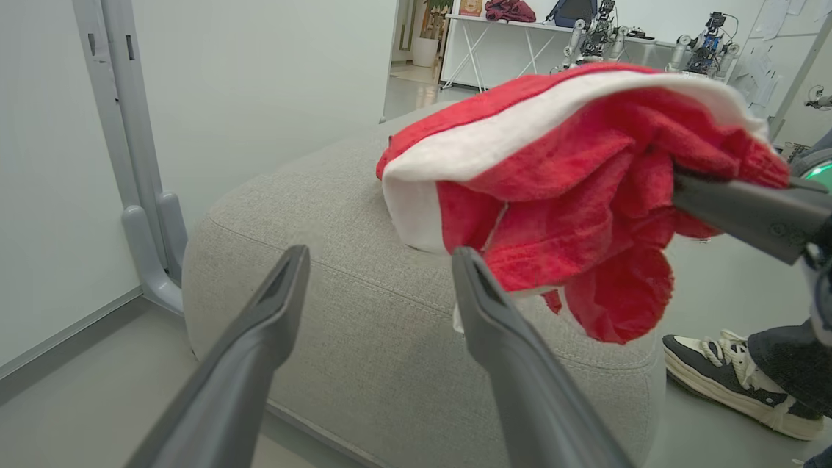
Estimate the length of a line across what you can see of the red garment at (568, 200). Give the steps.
True span: about 9.1 cm
Edge pixels: (524, 289), (636, 66)
Span in pixels = sqrt((636 - 524)^2 + (289 - 66)^2) = 250 px
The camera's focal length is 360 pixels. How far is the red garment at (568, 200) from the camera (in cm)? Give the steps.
Distance = focal length * true span / span in pixels = 360 * 9.1 / 250 = 13.1 cm
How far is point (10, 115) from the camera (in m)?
0.42
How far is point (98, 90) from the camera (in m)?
0.50
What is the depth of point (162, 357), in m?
0.62
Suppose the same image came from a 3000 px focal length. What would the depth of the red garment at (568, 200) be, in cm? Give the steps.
Distance = focal length * true span / span in pixels = 3000 * 9.1 / 250 = 109.2 cm
